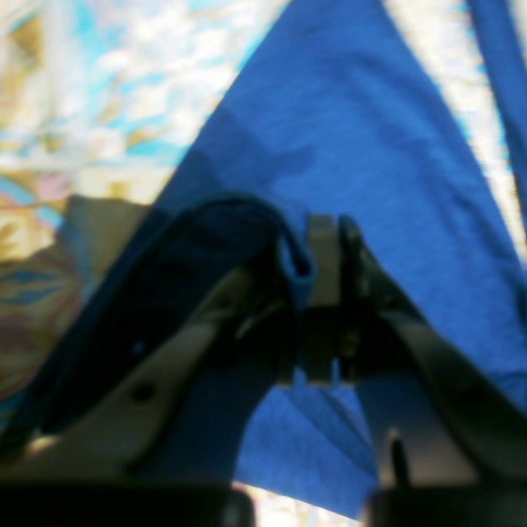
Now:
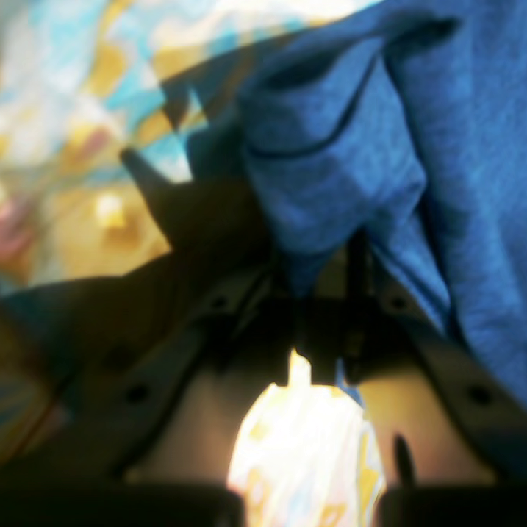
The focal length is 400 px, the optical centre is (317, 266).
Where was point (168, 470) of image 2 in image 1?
on the gripper
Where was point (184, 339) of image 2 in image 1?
on the gripper
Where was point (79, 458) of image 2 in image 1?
on the gripper
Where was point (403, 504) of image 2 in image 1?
on the gripper
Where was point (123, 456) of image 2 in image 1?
on the gripper
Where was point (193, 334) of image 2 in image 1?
on the gripper
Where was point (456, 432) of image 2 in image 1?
on the gripper
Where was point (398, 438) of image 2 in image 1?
on the gripper
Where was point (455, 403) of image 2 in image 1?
on the gripper
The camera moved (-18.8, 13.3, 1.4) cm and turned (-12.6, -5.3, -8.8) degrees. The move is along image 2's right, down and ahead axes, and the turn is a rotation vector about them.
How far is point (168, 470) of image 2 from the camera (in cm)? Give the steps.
In image 1: it moves with the camera, so can't triangulate
Depth: about 5.8 cm
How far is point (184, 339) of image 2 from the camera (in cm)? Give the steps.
In image 1: it moves with the camera, so can't triangulate
Depth: about 7.7 cm
